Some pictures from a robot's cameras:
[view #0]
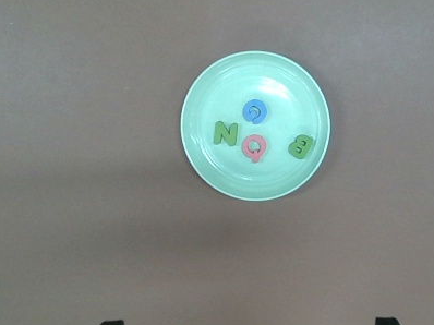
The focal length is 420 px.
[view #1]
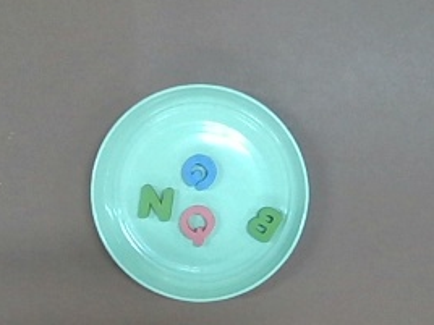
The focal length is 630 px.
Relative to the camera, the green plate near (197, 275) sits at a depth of 596 millimeters.
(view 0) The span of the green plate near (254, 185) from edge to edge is 199 millimeters.
